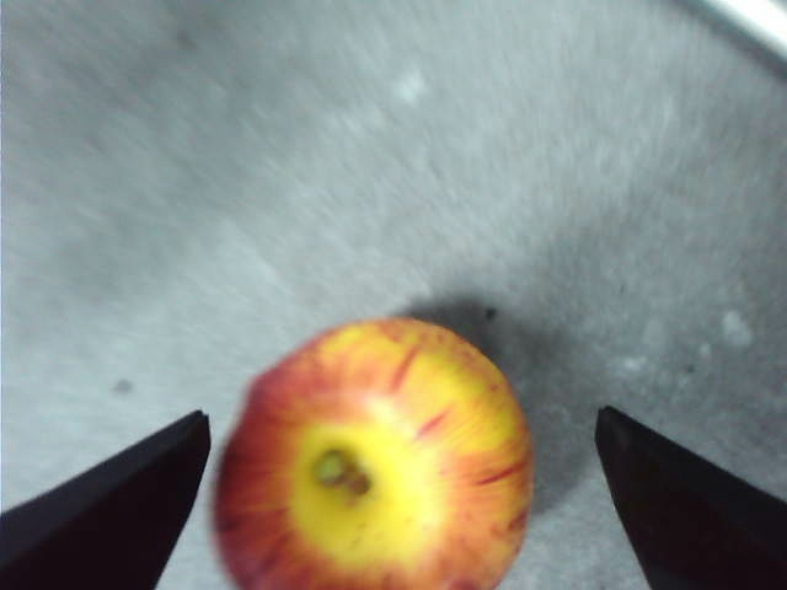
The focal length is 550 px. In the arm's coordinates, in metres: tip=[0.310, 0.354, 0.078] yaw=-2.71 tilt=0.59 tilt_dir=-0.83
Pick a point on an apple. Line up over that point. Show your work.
Apple: at (375, 461)
Going straight down, the gripper lands at: (407, 426)
Error right in the picture ≈ -0.003 m
Error up in the picture ≈ -0.005 m
Picture right, in the arm's axes = (cos(yaw), sin(yaw)) = (cos(-2.71), sin(-2.71)) = (-0.908, -0.418)
Picture up, in the arm's axes = (-sin(yaw), cos(yaw)) = (0.418, -0.908)
Move = error right × picture right + error up × picture up = -0.003 × (-0.908, -0.418) + (-0.005) × (0.418, -0.908) = (0.001, 0.006) m
Target = tip + move = (0.310, 0.354) + (0.001, 0.006) = (0.311, 0.360) m
Distance to move = √(0.001² + 0.006²) = 0.006 m
Lined up already (within 0.02 m)? 0.006 < 0.02, so yes
